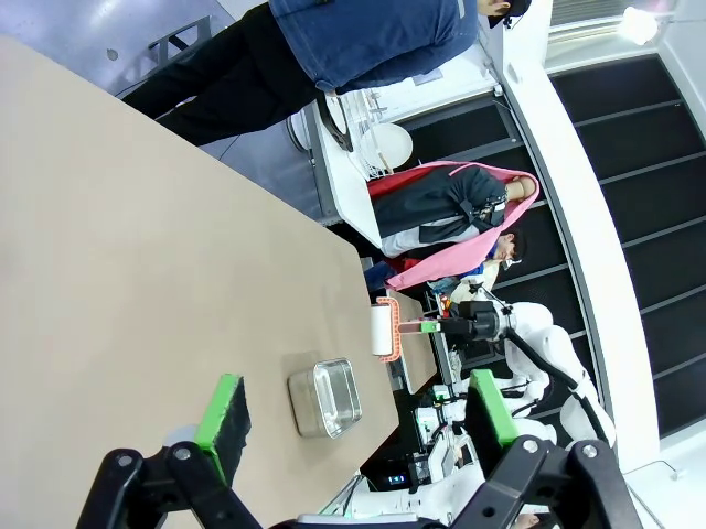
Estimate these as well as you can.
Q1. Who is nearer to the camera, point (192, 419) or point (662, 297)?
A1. point (192, 419)

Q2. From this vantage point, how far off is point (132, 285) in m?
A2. 0.38 m

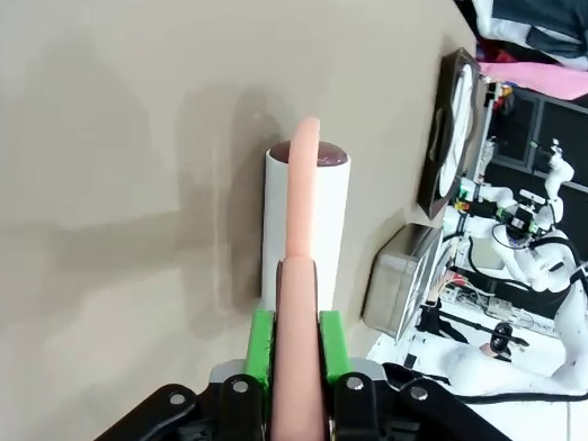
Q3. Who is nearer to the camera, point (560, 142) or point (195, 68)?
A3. point (195, 68)

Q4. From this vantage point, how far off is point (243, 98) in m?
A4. 0.19 m

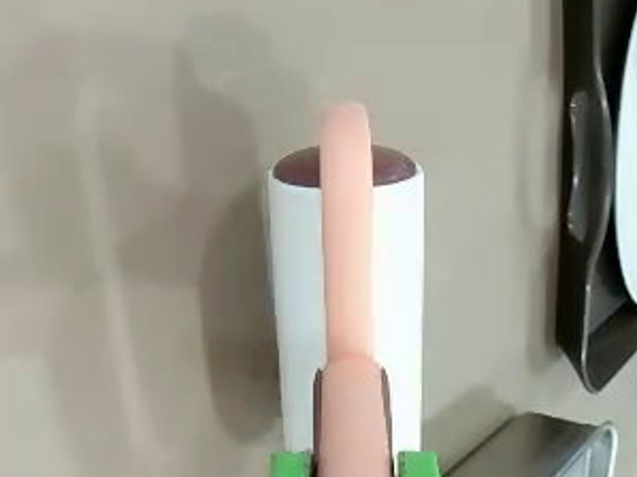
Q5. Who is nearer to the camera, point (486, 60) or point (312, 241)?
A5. point (312, 241)

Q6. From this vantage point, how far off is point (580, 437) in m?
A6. 0.38 m

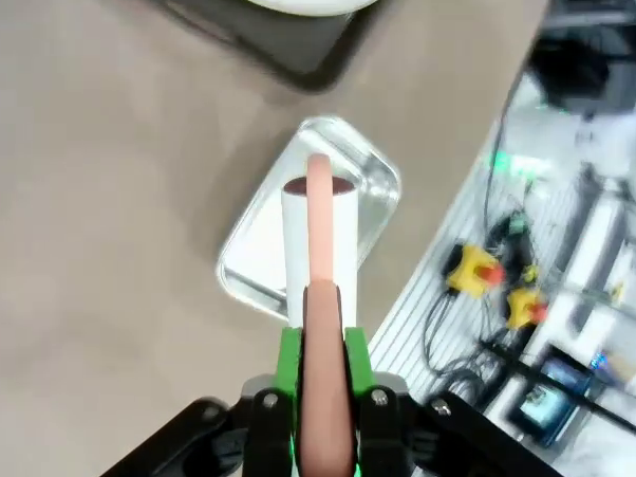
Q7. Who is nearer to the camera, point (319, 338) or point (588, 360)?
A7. point (319, 338)

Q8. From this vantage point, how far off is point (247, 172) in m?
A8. 0.37 m

